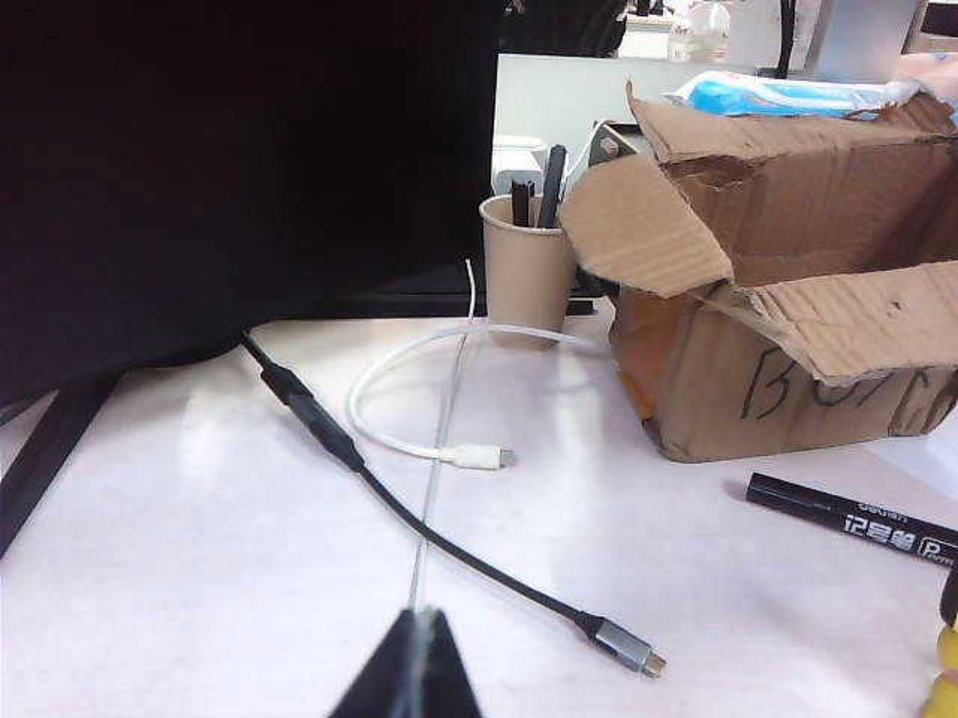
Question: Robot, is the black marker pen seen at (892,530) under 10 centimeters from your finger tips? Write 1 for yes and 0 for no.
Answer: 0

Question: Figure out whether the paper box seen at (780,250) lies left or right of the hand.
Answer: right

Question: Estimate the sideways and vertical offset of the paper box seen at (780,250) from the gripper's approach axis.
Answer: The in-plane displacement from the gripper axis to the paper box seen at (780,250) amounts to 17.9 centimeters to the right and 6.1 centimeters down.

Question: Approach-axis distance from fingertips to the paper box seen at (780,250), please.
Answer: That'd be 32.7 centimeters.

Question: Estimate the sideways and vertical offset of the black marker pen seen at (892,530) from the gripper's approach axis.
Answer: It's 19.7 centimeters to the right and 14.7 centimeters down.

